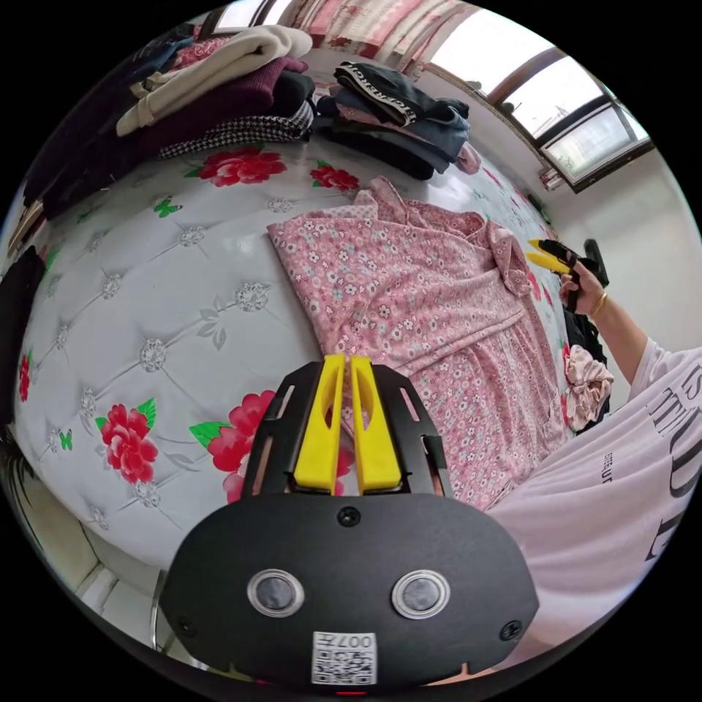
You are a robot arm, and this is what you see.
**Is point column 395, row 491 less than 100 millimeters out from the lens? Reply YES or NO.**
YES

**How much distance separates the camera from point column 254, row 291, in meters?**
0.194

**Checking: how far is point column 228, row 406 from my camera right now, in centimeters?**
16.5

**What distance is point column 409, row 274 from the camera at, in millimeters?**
242

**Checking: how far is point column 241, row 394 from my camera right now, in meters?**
0.172

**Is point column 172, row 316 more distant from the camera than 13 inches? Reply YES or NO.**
NO

